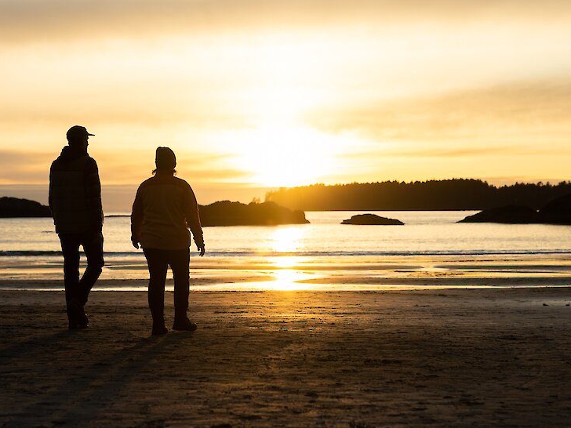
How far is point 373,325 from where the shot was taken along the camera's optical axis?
10005 mm

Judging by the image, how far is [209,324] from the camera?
10143 millimetres

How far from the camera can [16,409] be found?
5196mm

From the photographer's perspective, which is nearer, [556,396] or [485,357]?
[556,396]

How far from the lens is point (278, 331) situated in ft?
30.6

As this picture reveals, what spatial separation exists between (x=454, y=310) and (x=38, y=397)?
8672 millimetres

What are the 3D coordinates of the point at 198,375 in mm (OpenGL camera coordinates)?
(-781, -1439, -6467)

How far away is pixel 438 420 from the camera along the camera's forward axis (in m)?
4.94

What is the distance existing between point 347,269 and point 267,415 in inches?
951

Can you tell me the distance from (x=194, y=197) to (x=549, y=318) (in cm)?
581

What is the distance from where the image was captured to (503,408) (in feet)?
17.4

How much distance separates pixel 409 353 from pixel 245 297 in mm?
7776

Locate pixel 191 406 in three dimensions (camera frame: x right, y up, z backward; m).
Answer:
(-0.69, -1.42, -5.32)

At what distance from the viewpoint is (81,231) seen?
29.4ft

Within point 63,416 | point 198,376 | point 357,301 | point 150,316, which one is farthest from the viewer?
point 357,301

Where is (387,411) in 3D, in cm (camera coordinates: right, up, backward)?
(73, -141, -520)

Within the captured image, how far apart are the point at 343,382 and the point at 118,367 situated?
218cm

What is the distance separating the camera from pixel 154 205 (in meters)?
8.88

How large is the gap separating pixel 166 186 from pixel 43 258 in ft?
108

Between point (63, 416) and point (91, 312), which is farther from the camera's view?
point (91, 312)

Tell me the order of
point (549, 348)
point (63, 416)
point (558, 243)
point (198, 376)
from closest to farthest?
point (63, 416)
point (198, 376)
point (549, 348)
point (558, 243)

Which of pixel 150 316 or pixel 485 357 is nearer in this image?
pixel 485 357

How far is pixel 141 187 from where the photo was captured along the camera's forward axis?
896 centimetres
